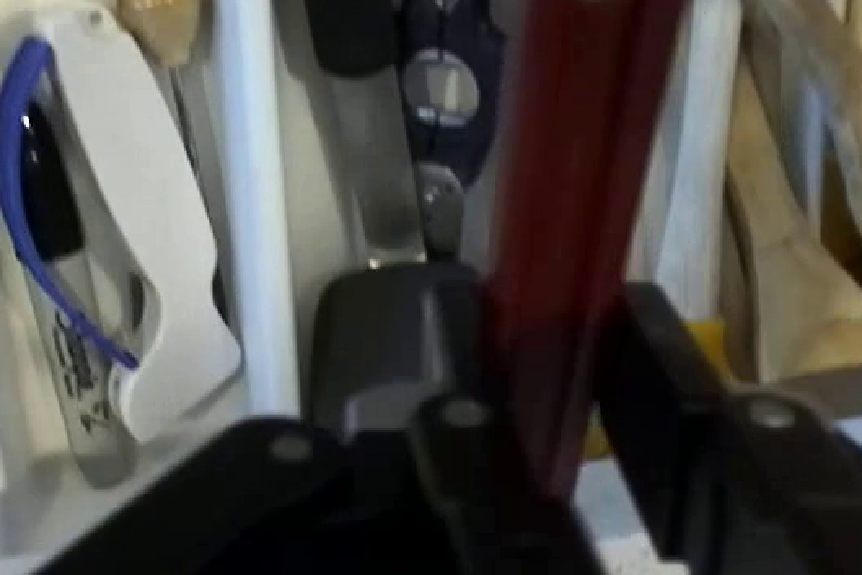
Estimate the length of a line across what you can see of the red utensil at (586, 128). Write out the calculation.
Actual size ≈ 1.8 cm
Edge pixels: (504, 119), (653, 136)
Size in pixels = √((653 − 504)² + (136 − 119)²) = 150 px
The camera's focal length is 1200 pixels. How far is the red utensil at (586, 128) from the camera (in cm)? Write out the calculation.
Distance from the camera = focal length × actual size ÷ size in pixels = 1200 × 1.8 ÷ 150 = 14.4 cm
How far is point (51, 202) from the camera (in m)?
0.378
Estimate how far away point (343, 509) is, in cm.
11.9
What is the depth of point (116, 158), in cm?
36.8
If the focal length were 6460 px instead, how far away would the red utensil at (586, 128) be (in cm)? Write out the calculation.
Distance from the camera = focal length × actual size ÷ size in pixels = 6460 × 1.8 ÷ 150 = 77.5 cm
